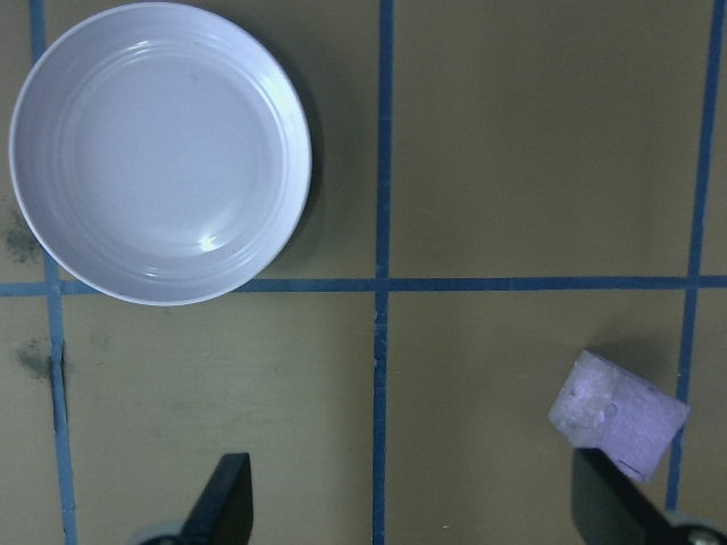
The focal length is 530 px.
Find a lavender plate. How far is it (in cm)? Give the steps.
Location: (160, 153)
Edge pixels: (8, 154), (311, 154)
Span in pixels = 311 - 8 = 303 px
True span ≈ 20.1 cm
Distance = focal length × true span / span in pixels = 530 × 20.1 / 303 = 35.2 cm
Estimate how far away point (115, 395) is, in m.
0.397
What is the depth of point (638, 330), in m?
0.411
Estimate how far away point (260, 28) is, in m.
0.369
